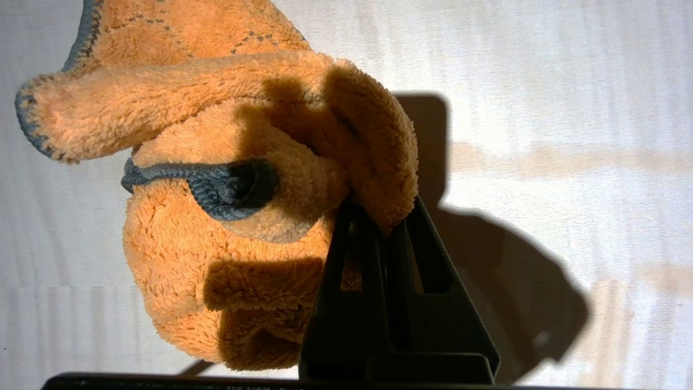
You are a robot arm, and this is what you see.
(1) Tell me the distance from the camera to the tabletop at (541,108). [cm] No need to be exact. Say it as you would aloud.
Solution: fifteen centimetres
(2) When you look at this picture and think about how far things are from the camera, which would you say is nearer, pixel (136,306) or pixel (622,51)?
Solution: pixel (622,51)
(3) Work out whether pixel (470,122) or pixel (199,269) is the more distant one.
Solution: pixel (470,122)
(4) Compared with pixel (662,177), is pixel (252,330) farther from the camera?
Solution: no
